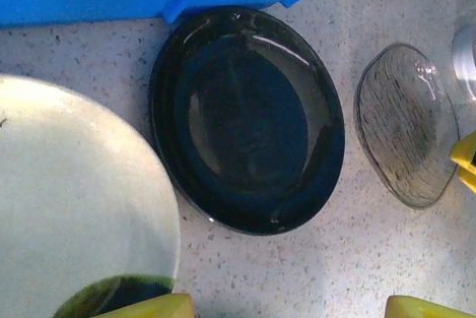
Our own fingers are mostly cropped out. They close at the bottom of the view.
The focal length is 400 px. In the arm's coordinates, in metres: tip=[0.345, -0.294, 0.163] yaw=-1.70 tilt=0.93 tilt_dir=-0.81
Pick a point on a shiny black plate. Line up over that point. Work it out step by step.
Shiny black plate: at (248, 122)
Where the gripper would land: (112, 280)
Error right in the image: about 0.078 m
Error up in the image: about 0.100 m
Image right, in the arm's axes = (cos(yaw), sin(yaw)) = (cos(-1.70), sin(-1.70)) = (-0.129, -0.992)
Image up, in the arm's axes = (-sin(yaw), cos(yaw)) = (0.992, -0.129)
Move = error right * image right + error up * image up = 0.078 * (-0.129, -0.992) + 0.100 * (0.992, -0.129) = (0.089, -0.090) m
New position = tip + move = (0.345, -0.294) + (0.089, -0.090) = (0.434, -0.384) m
Length of the move = sqrt(0.089^2 + (-0.090)^2) = 0.127 m
Already lined up (within 0.02 m)? 0.127 >= 0.02, so no
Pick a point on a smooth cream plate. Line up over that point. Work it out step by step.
Smooth cream plate: at (51, 203)
Where the gripper would land: (112, 280)
Error right in the image: about -0.032 m
Error up in the image: about 0.037 m
Image right, in the arm's axes = (cos(yaw), sin(yaw)) = (cos(-1.70), sin(-1.70)) = (-0.129, -0.992)
Image up, in the arm's axes = (-sin(yaw), cos(yaw)) = (0.992, -0.129)
Move = error right * image right + error up * image up = -0.032 * (-0.129, -0.992) + 0.037 * (0.992, -0.129) = (0.041, 0.027) m
New position = tip + move = (0.345, -0.294) + (0.041, 0.027) = (0.386, -0.267) m
Length of the move = sqrt(0.041^2 + 0.027^2) = 0.049 m
Already lined up (within 0.02 m)? 0.049 >= 0.02, so no
